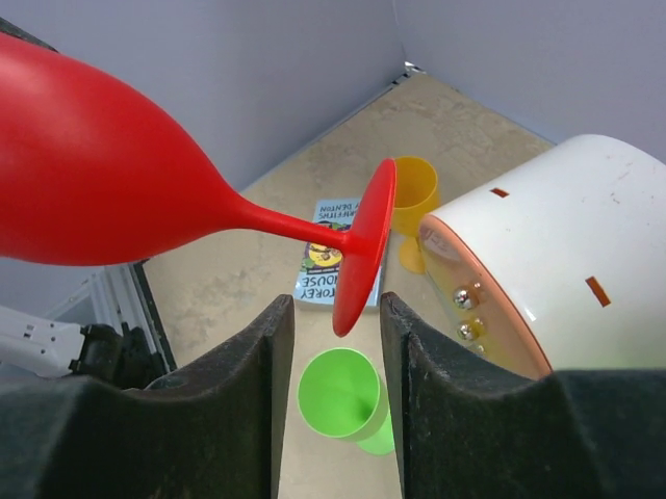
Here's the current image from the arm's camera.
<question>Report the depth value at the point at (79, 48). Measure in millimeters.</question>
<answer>586</answer>
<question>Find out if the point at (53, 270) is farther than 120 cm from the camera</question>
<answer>No.</answer>
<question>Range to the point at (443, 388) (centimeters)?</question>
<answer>6.8</answer>
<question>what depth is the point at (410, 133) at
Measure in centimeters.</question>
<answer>77.5</answer>
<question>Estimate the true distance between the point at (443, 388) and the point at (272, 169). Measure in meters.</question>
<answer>0.816</answer>
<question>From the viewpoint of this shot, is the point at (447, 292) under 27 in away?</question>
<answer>Yes.</answer>
